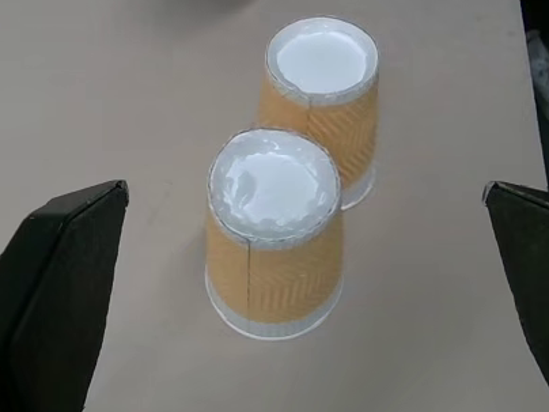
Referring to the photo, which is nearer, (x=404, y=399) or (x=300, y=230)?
(x=300, y=230)

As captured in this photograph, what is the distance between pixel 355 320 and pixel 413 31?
0.692ft

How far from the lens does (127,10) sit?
1.233 feet

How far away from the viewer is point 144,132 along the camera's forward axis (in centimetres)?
32.0

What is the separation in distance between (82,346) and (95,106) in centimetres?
27.8

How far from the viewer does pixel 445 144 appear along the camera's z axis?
0.314 meters

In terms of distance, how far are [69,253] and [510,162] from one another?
11.26 inches

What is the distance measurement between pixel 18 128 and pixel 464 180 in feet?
0.879

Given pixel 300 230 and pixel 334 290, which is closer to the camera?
pixel 300 230

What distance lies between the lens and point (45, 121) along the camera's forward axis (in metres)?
0.325

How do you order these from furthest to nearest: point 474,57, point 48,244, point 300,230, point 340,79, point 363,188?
1. point 474,57
2. point 363,188
3. point 340,79
4. point 300,230
5. point 48,244

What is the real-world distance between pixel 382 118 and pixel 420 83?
0.040 metres

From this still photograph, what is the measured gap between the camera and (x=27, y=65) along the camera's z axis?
1.146 ft

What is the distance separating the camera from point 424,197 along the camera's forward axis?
0.295m

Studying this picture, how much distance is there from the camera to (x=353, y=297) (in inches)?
10.49

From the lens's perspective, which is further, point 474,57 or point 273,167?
point 474,57

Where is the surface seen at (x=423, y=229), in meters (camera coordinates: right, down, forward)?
(0.078, 0.012, 0.285)

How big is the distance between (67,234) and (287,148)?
14.3 centimetres

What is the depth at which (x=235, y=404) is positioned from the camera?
24.3cm

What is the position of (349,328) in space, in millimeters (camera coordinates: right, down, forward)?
(36, 58, 259)

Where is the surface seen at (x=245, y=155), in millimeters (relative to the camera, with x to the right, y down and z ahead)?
(-11, -20, 211)

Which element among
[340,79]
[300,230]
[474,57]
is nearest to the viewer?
[300,230]

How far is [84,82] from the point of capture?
0.341 meters
